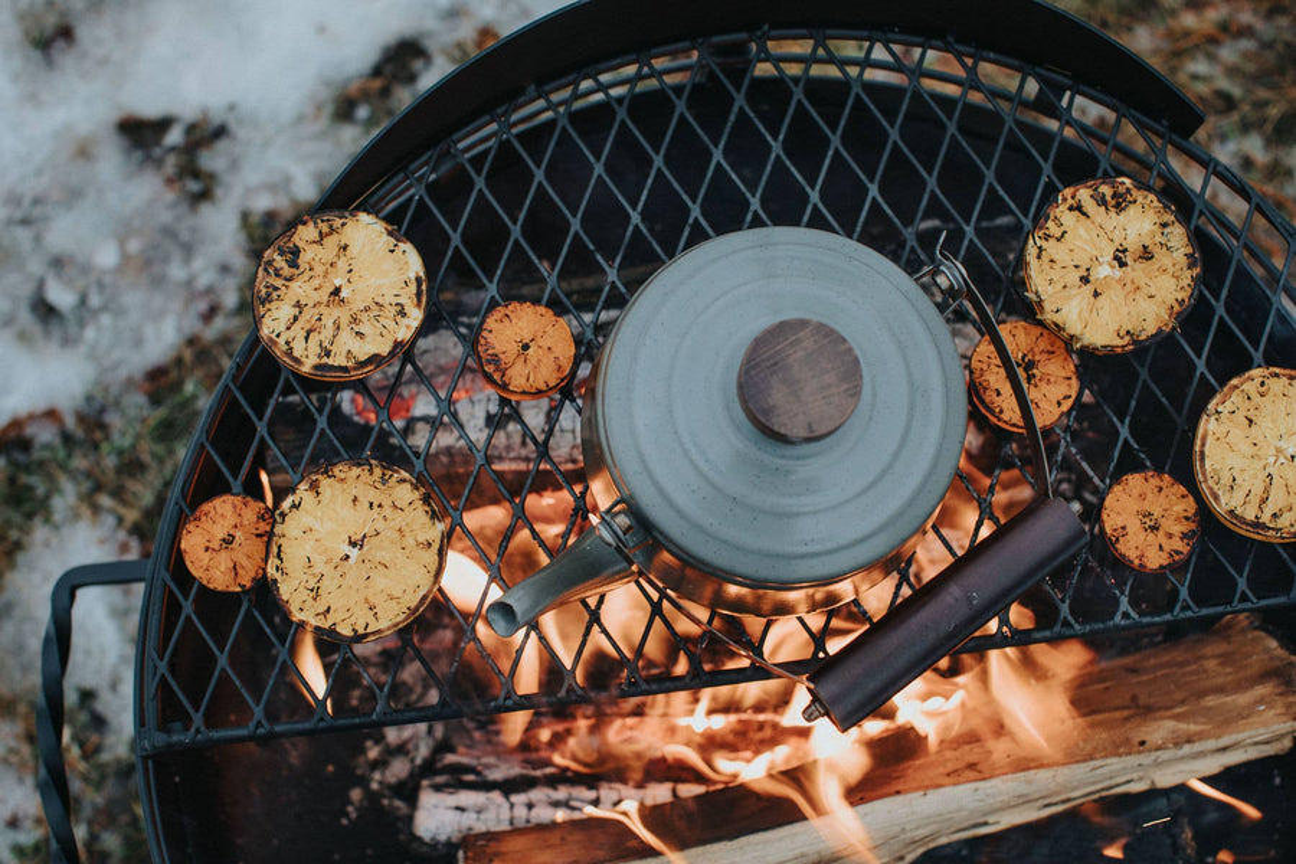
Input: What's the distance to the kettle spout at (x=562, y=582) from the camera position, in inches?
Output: 16.0 in
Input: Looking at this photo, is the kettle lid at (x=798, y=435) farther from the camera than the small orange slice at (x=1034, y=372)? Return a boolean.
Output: False
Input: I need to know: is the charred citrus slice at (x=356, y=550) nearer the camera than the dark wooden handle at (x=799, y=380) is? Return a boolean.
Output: False
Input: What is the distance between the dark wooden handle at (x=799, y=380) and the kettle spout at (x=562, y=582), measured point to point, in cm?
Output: 12.6 cm
